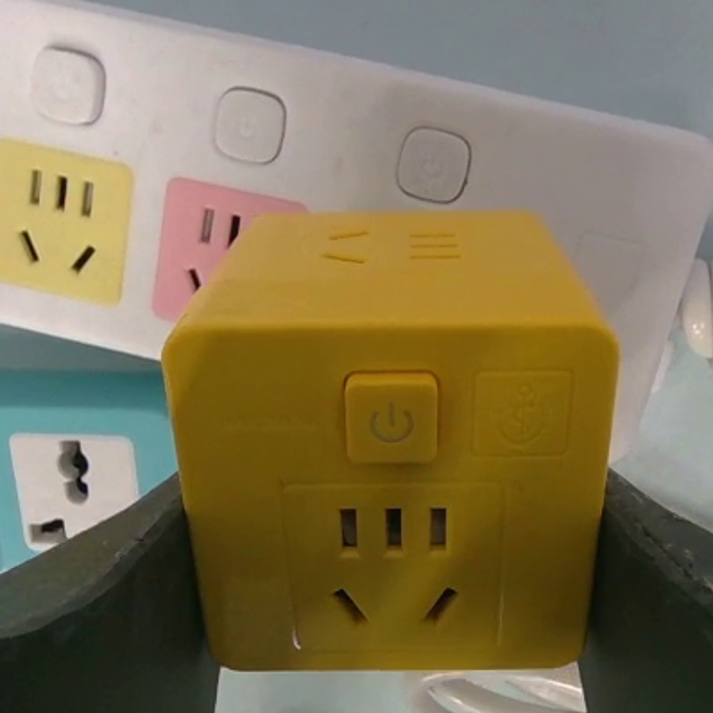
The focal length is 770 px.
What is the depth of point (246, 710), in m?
0.252
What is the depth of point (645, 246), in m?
0.171
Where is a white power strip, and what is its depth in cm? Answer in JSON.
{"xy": [95, 106], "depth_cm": 17.1}
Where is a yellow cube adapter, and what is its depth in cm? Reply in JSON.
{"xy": [391, 352], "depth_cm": 9.5}
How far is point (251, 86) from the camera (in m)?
0.167
